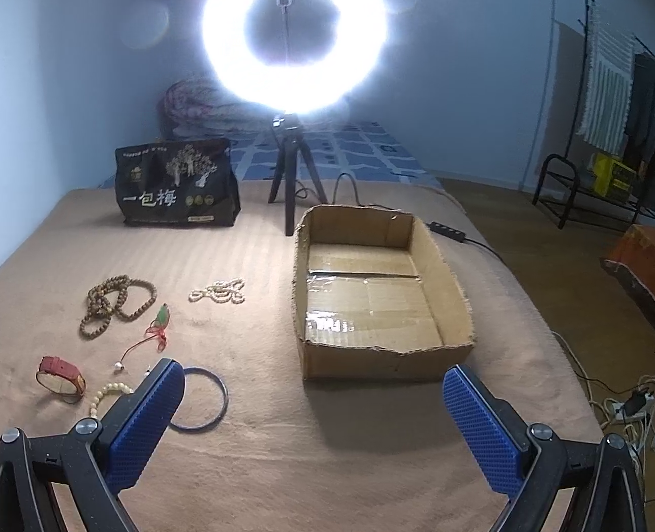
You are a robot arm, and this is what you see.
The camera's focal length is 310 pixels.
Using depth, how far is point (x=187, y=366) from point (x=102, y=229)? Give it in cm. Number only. 40.1
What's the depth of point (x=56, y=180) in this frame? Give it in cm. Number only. 55.0
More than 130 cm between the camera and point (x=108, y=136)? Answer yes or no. No.
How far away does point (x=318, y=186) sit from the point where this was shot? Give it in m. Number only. 0.574
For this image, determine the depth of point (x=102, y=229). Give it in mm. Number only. 496
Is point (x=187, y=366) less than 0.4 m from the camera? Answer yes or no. Yes.
